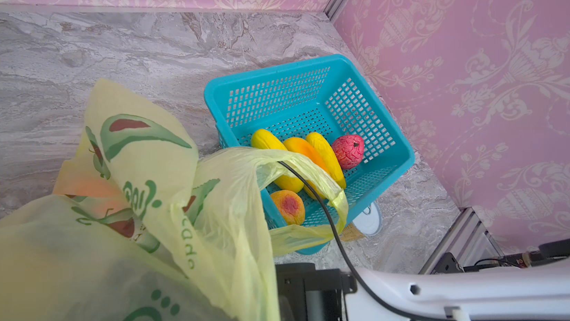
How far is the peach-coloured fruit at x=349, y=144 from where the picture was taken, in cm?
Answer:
46.2cm
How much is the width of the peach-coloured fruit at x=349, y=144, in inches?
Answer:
2.4in
